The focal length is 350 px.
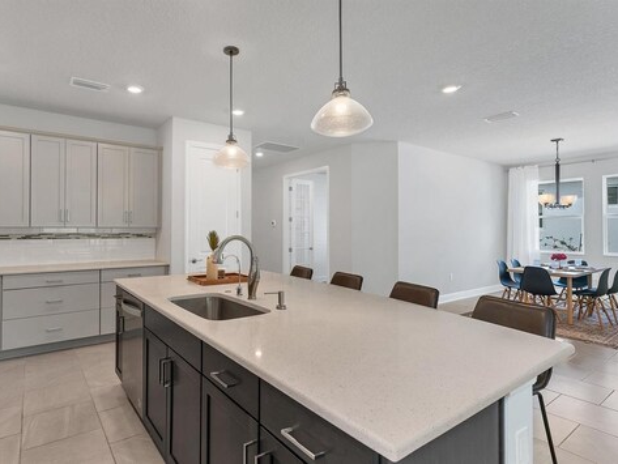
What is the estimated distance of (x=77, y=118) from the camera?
3.89 metres

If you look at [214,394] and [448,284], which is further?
[448,284]

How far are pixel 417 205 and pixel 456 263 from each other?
1562mm

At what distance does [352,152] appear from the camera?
561 centimetres

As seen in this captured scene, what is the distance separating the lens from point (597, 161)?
702cm

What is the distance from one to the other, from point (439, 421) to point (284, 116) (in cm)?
388

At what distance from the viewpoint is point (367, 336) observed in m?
1.46

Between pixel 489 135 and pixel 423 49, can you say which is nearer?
pixel 423 49

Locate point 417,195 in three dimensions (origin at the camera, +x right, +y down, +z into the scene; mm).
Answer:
(1707, -591, 5959)

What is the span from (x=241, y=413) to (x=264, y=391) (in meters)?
0.19

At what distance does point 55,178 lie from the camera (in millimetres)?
3582

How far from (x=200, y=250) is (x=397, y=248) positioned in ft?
9.87

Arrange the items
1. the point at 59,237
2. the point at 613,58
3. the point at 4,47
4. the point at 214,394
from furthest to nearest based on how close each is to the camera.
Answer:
the point at 59,237, the point at 613,58, the point at 4,47, the point at 214,394

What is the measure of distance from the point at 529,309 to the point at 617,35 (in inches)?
86.8

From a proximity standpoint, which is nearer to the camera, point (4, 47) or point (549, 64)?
point (4, 47)

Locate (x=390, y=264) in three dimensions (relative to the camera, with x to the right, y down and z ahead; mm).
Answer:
(1214, 502, 5656)

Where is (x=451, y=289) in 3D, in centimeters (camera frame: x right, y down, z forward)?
(248, 102, 665)

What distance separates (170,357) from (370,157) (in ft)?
15.0

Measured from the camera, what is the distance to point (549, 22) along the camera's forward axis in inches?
99.6

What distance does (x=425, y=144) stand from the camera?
5855 millimetres

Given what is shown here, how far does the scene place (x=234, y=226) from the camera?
14.7 feet

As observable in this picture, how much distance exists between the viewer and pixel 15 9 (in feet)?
6.47

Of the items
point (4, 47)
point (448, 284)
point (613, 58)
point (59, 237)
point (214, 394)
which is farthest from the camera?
point (448, 284)
